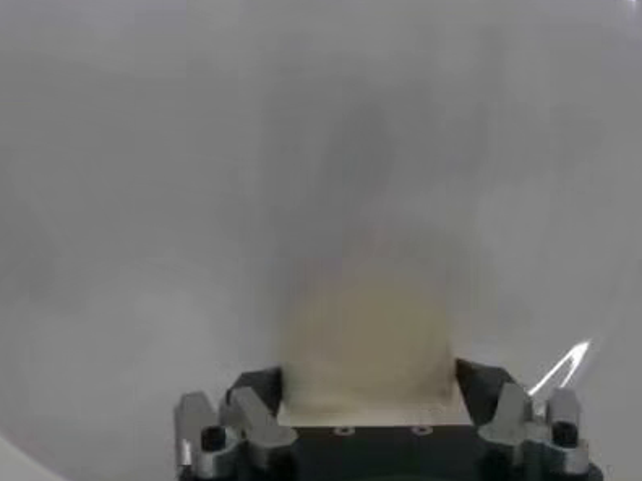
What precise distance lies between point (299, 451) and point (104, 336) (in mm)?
97

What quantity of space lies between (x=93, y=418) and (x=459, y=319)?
0.16 meters

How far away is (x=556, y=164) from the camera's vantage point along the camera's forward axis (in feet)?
0.79

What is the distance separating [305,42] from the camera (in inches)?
8.34

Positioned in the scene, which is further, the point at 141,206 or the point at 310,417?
the point at 310,417

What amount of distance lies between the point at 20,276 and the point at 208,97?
94 mm

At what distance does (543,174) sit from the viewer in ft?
0.79

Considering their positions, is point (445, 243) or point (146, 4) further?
point (445, 243)

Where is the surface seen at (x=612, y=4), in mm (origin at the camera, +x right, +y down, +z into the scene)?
(126, -102, 226)

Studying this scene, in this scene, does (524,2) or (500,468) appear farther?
(524,2)

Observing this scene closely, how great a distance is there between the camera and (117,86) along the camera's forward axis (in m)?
0.20

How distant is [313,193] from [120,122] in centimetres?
7.7

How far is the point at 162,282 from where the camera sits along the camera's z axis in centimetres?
21.0

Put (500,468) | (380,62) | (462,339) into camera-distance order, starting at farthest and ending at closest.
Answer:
(462,339), (380,62), (500,468)

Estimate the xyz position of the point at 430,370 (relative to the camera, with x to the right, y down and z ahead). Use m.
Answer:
(0.048, 0.057, 0.231)

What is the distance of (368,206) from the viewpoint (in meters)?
0.23

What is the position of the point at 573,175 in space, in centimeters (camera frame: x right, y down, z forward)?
(11.7, -3.0, 24.3)

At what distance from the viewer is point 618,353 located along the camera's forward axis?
0.26m

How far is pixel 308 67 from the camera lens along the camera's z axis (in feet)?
0.70

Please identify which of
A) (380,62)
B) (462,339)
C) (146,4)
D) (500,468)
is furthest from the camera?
(462,339)

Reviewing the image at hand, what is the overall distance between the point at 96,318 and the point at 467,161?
0.17m

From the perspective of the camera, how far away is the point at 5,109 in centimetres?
18.9

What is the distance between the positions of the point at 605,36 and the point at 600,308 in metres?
0.13
